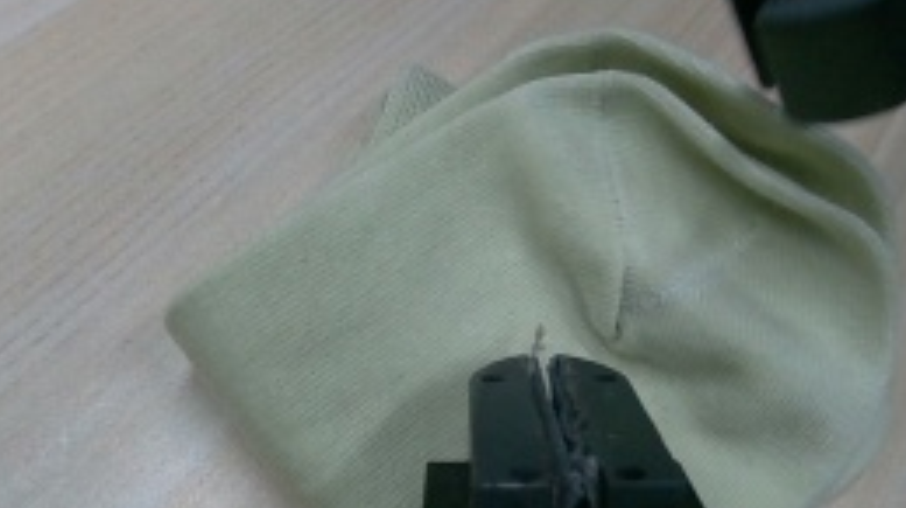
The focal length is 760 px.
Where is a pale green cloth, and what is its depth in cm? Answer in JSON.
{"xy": [592, 201], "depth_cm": 10.5}
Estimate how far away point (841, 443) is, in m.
0.108
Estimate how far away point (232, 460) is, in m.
0.113
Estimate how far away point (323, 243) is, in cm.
10.0
